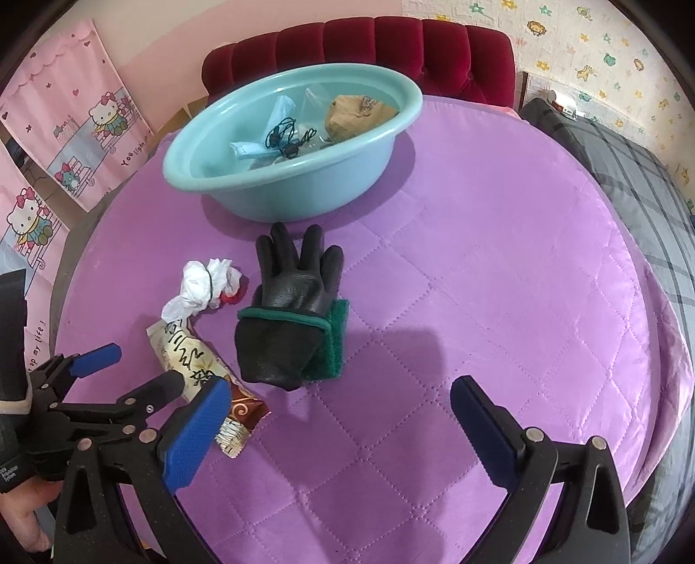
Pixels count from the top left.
How much distance separates the camera from the spot at (315, 189)?
(A) 197 millimetres
(B) 124 millimetres
Answer: A
Can you tell how far the spot at (407, 498) is from the camera?
(A) 141 millimetres
(B) 51 millimetres
(C) 100 millimetres
(D) 71 millimetres
Answer: A
Depth reading at the spot at (236, 260)?
(A) 130 millimetres
(B) 246 millimetres
Answer: B
how far between the spot at (315, 189) and the spot at (168, 495)
(A) 294 millimetres
(B) 207 millimetres
Answer: B
Can you estimate how far the spot at (336, 194) is from the spot at (407, 498)?
(A) 170 millimetres
(B) 240 millimetres
Answer: B
From where this photo was taken, how far away is the spot at (336, 194)?
(A) 965 millimetres
(B) 354 millimetres
(C) 214 millimetres
(D) 585 millimetres
Answer: C
Find the depth of the spot at (168, 495).
(A) 86 millimetres
(B) 358 millimetres
(C) 176 millimetres
(D) 42 millimetres
Answer: D
What is the true 3D distance from the spot at (236, 260) to the spot at (164, 352)?
(A) 241 millimetres
(B) 52 millimetres
(C) 521 millimetres
(D) 112 millimetres
Answer: D
